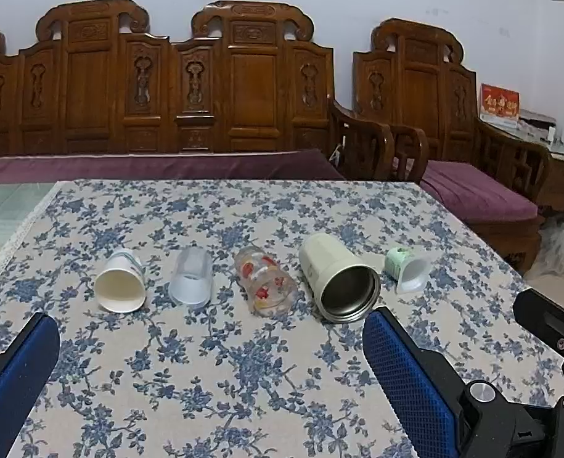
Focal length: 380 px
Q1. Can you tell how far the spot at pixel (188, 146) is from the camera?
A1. 1.516 meters

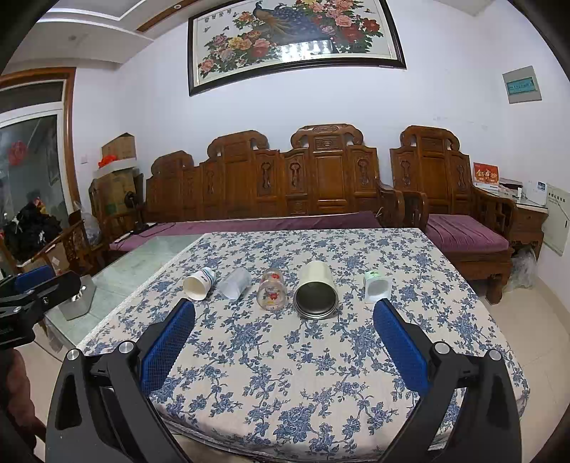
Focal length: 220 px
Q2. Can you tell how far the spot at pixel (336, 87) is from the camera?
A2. 1.304 meters

